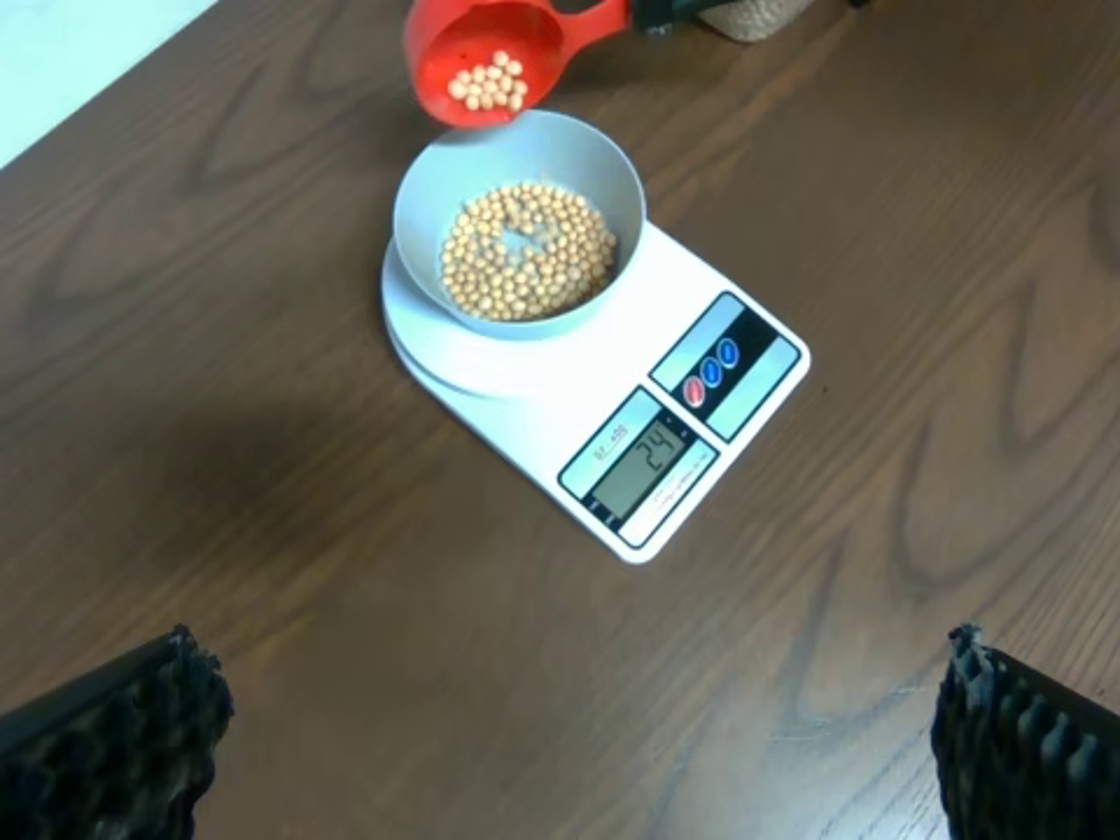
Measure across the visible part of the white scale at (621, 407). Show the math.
Actual size ≈ 15.3 cm
Opposite edges: (488, 442), (665, 234)
Apparent size = sqrt((665 - 488)^2 + (442 - 234)^2) = 273 px
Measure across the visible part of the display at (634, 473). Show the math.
Actual size ≈ 5.1 cm
Opposite edges: (607, 505), (672, 432)
Apparent size = sqrt((672 - 607)^2 + (505 - 432)^2) = 98 px
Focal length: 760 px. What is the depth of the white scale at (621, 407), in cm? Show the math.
Depth = focal length * actual size / apparent size = 760 * 15.3 / 273 = 42.6 cm
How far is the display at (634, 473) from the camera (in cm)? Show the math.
Depth = focal length * actual size / apparent size = 760 * 5.1 / 98 = 39.6 cm
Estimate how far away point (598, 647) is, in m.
0.376
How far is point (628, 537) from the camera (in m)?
0.378
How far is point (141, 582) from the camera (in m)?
0.390
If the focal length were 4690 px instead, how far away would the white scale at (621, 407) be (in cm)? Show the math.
Depth = focal length * actual size / apparent size = 4690 * 15.3 / 273 = 262.8 cm
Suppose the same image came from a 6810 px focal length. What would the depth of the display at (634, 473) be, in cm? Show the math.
Depth = focal length * actual size / apparent size = 6810 * 5.1 / 98 = 354.4 cm
